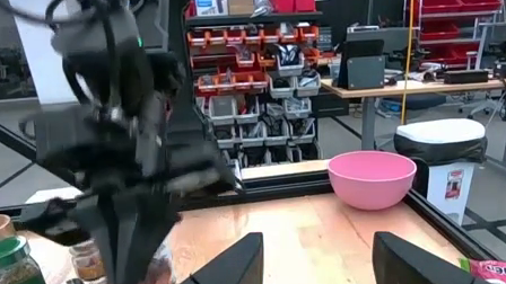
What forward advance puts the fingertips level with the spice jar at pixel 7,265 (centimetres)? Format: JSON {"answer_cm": 21.3}
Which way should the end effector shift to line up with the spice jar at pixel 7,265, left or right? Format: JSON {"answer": "left"}
